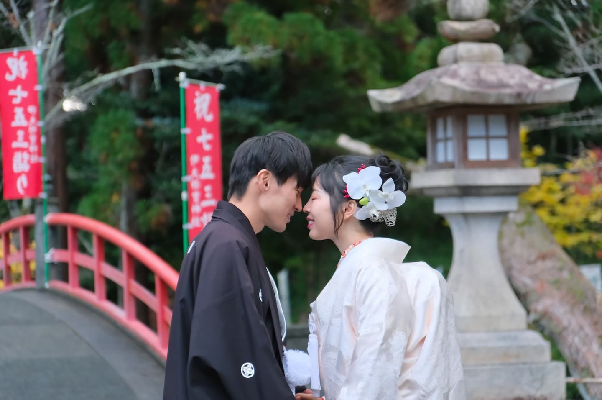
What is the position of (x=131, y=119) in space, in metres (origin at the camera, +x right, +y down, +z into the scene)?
(-2.25, -1.07, 9.12)

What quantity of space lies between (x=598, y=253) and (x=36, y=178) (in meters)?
7.24

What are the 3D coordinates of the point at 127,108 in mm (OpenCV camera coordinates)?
(-2405, -1274, 9500)

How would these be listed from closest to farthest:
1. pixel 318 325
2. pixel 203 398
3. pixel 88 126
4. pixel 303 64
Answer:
pixel 203 398 < pixel 318 325 < pixel 303 64 < pixel 88 126

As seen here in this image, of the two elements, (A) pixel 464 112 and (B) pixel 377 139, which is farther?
(B) pixel 377 139

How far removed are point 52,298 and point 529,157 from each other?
23.6ft

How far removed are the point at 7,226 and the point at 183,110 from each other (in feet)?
7.04

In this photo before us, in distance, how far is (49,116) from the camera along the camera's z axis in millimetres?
9047

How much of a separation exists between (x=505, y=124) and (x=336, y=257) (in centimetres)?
690

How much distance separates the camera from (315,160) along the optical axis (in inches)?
379

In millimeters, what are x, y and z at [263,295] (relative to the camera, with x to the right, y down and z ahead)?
(-111, 281, 2025)

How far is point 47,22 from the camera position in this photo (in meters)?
8.85

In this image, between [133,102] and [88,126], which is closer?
[133,102]

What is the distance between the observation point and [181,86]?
23.8ft

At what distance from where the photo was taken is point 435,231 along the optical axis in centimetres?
1233

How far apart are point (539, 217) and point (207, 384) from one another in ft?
26.7

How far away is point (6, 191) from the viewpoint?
6359 mm

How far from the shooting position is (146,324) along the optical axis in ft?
36.4

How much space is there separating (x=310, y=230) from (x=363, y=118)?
8.33m

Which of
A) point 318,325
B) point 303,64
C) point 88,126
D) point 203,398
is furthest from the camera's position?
point 88,126

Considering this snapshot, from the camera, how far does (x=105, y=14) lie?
930 centimetres

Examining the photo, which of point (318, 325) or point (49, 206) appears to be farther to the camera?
point (49, 206)

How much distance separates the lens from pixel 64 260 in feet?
19.4
